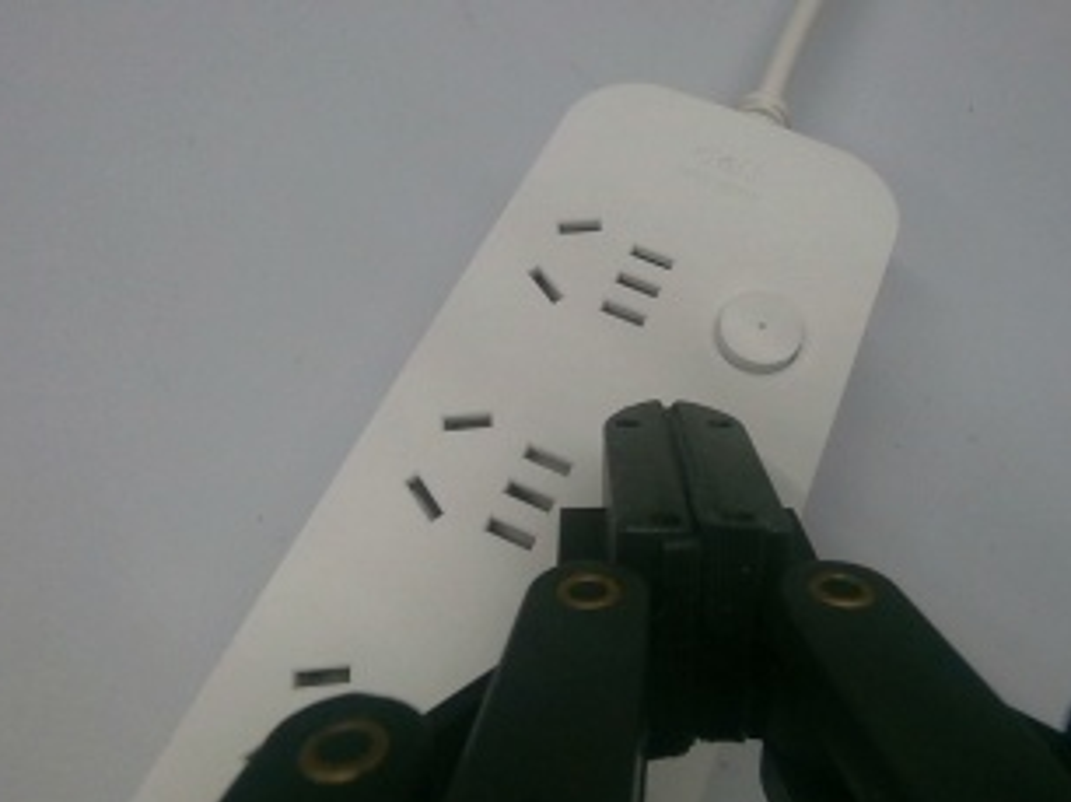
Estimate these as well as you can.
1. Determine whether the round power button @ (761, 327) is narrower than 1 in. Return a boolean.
true
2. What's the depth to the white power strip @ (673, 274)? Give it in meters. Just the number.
0.13
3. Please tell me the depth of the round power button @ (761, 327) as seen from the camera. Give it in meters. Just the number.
0.13
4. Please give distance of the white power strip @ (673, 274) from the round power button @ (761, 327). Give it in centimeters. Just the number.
2
